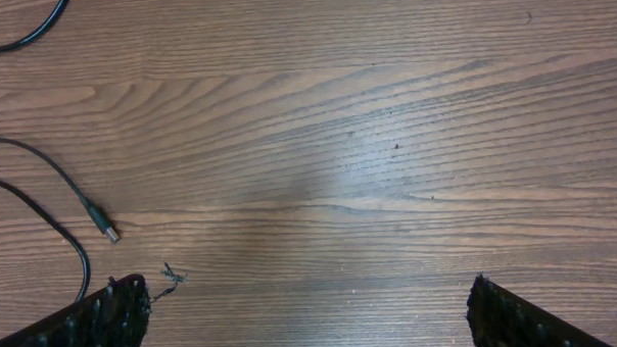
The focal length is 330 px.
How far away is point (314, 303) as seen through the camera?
0.977ft

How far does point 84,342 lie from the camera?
0.228 feet

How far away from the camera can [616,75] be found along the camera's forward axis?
0.296 metres

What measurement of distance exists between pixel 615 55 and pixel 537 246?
188 millimetres

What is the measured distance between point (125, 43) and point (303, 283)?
284 millimetres

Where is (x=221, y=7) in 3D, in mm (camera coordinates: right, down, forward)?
(-83, -158, 318)

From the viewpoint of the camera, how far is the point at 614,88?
295 millimetres

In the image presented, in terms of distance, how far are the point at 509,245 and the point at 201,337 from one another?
0.290 meters

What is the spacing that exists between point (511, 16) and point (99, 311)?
14.69 inches

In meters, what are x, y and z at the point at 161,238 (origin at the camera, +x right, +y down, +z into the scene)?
(-0.136, 0.060, 0.308)

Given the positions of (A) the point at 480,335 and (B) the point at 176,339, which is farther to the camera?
(B) the point at 176,339

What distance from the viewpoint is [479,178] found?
0.972ft

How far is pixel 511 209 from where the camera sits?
0.293 m

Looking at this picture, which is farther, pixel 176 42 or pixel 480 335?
pixel 176 42

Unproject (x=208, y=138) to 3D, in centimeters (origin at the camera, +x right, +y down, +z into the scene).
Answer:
(-9.3, -3.3, 31.1)

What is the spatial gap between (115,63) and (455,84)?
1.052 feet

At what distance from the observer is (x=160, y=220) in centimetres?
30.9

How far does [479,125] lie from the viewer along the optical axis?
0.299m

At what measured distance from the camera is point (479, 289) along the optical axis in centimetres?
9.0

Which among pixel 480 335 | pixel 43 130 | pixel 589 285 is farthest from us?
pixel 43 130

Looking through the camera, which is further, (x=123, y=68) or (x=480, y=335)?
(x=123, y=68)

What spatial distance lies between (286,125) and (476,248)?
20.5cm

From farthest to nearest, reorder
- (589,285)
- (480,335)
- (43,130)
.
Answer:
(43,130)
(589,285)
(480,335)
